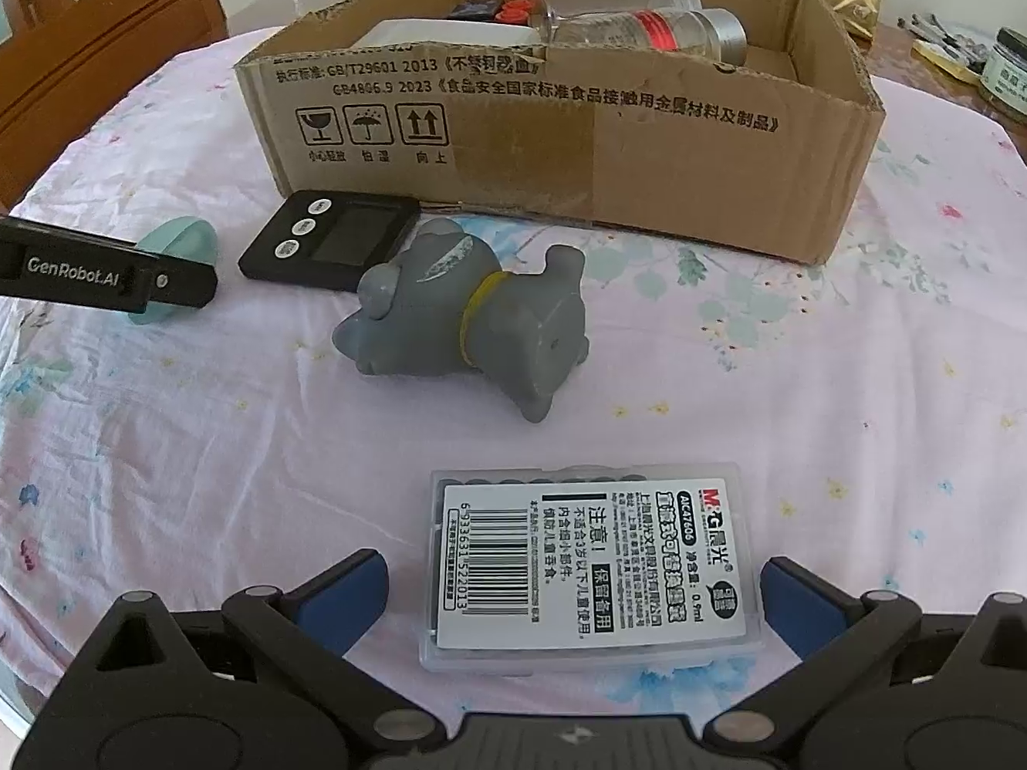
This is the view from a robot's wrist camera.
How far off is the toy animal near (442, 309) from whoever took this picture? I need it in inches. That's 6.1 in.
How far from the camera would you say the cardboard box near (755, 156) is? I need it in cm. Approximately 17.4 cm.
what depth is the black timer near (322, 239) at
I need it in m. I'd estimate 0.210 m.
